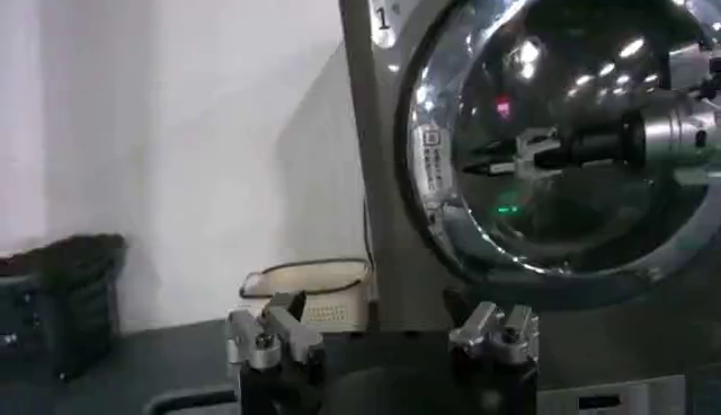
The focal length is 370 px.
Give me the range from the camera to the door @ x=451, y=226. (Unit: inches)
24.3 inches from the camera.
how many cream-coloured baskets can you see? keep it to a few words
just one
Along the viewing direction, how far away is the spot at x=288, y=109? (Unit: inches)
Close to 52.2 inches.
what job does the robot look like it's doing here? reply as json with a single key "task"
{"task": "probably doing laundry, with an arm reaching in front of a washer or dryer"}
Between the spot at x=518, y=284 and the spot at x=136, y=134, which is at greater depth?
That would be the spot at x=136, y=134.
i need the depth for the spot at x=154, y=196
(Unit: inches)
52.1 inches.
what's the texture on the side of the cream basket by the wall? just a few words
small holes, like a perforated pattern
